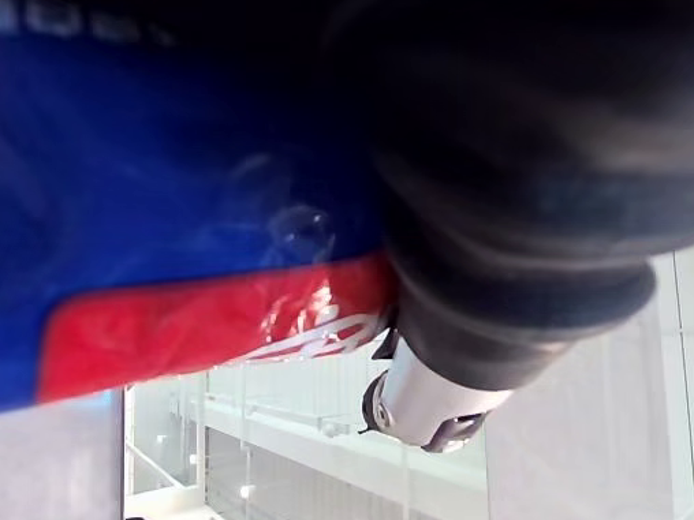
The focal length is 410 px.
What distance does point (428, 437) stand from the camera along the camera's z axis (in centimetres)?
12.3

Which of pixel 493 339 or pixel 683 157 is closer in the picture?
pixel 683 157

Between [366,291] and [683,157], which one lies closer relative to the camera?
[683,157]

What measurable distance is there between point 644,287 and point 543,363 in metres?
0.023

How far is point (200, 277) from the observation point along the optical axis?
0.201 feet

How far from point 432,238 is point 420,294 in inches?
0.48

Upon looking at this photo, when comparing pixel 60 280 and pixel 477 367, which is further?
pixel 477 367

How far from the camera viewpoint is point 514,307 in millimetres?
64

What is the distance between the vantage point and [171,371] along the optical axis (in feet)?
0.207

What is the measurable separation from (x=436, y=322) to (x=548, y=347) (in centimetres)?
2.0

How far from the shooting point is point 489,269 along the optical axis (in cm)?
6.3

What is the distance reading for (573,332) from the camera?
66 millimetres

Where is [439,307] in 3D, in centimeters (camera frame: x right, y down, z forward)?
(1.6, 0.9, 7.2)

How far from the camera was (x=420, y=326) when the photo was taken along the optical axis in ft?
0.266

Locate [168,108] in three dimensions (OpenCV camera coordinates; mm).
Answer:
(-24, -20, 57)

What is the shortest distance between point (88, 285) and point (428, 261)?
0.164 feet

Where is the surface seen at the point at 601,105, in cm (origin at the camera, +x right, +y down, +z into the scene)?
(2.8, -1.7, 4.6)

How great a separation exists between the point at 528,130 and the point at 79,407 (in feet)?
1.286

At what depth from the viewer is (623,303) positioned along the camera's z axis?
0.213 ft

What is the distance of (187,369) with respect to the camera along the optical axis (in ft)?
0.210
